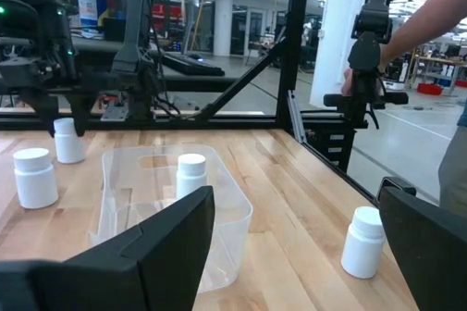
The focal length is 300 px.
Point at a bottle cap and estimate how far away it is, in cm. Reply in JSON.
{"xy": [366, 222], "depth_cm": 27.8}
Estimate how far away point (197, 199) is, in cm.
9.2
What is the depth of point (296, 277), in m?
0.276
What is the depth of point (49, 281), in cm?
3.7
